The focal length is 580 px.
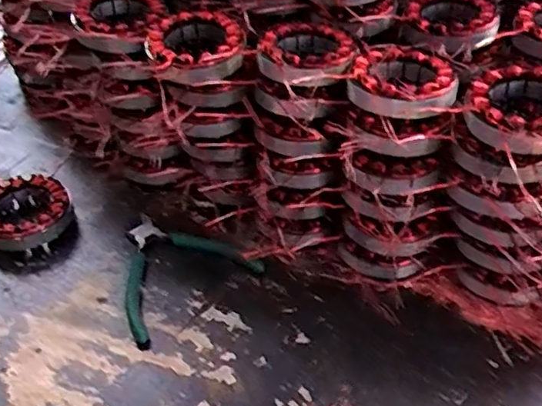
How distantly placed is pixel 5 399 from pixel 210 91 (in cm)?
29.6

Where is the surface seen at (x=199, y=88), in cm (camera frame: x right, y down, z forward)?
(-6.3, -10.1, 50.6)

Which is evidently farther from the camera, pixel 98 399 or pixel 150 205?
pixel 150 205

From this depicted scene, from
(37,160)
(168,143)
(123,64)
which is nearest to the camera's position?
(123,64)

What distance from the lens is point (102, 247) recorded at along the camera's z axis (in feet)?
1.929

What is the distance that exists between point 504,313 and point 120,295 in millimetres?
344

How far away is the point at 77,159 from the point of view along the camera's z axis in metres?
0.655

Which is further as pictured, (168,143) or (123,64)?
(168,143)

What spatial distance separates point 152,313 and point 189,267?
6.0cm

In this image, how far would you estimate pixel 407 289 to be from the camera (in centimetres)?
52.2

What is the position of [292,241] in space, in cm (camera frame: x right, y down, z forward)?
(2.1, 3.6, 55.2)

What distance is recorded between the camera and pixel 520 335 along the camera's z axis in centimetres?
48.4

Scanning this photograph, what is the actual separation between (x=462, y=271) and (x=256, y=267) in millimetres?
186

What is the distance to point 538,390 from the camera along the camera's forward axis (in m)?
0.449

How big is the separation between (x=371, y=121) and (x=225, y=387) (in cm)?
24.2

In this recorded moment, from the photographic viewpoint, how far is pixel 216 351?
48.4 centimetres

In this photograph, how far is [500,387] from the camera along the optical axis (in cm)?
45.2

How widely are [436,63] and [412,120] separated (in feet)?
0.188

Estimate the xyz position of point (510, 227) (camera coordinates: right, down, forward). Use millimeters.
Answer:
(190, 20, 448)

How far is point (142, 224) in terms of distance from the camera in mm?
598

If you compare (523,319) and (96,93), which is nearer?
(523,319)

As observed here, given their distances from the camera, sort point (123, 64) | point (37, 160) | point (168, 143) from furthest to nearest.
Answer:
point (37, 160) > point (168, 143) > point (123, 64)

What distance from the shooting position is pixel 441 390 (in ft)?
1.476
